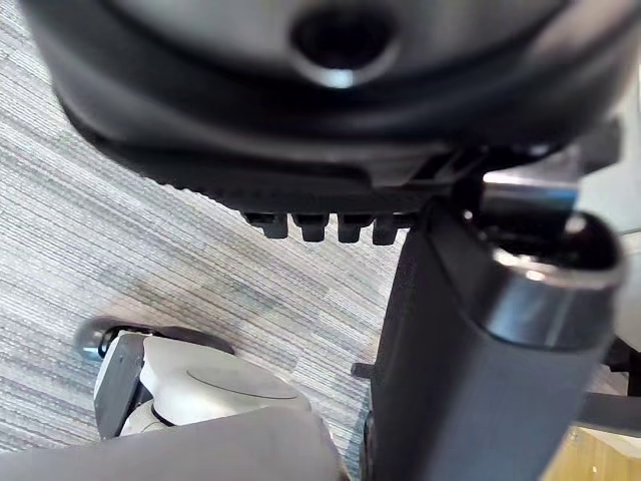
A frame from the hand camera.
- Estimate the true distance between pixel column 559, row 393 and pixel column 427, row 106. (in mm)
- 43 mm
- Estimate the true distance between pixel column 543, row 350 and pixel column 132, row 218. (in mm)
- 475 mm
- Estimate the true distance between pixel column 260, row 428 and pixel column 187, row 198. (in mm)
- 409 mm
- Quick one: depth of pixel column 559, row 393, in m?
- 0.041 m
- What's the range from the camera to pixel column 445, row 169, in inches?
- 2.0 in
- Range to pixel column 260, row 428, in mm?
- 93 mm
